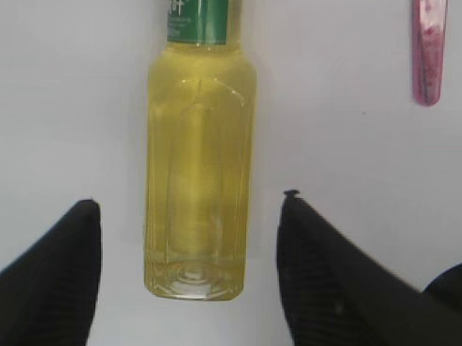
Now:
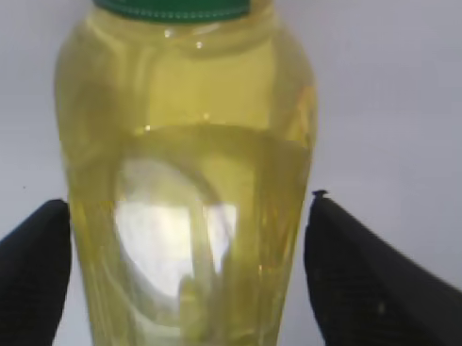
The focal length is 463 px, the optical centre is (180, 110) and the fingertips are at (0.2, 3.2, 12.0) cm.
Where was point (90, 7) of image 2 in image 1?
[166, 42]
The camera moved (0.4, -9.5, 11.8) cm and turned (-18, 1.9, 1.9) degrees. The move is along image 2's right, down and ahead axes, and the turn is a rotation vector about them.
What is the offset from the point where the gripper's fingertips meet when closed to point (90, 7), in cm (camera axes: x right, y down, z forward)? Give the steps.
In image 1: (166, 42)
Lens distortion: small
With the camera's turn undone = (166, 42) rotated by (18, -1.9, -1.9) degrees = (143, -119)
Shift in y = -119 - 7 = -126 px
Pixels from centre = -119 - 110 = -229 px
Depth = (focal length * move down - pixels from centre * move ahead) / shift = (463 * (-9.5) - (-229) * 11.8) / (-126) = (-4398.5 - (-2702.2)) / (-126) = -1696.3 / (-126) = 13.5 cm
Right of the camera = (x - centre x) * depth / focal length = (90 - 180) * 13.5 / 463 = -2.6 cm
Down from the camera = (y - centre y) * depth / focal length = (7 - 110) * 13.5 / 463 = -3.0 cm
Offset = (right, down, depth) - fingertips = (-2.6, -3.0, 13.5) - (0.2, 3.2, 12.0) = (-2.8, -6.2, 1.5) cm
Between the fingers? no
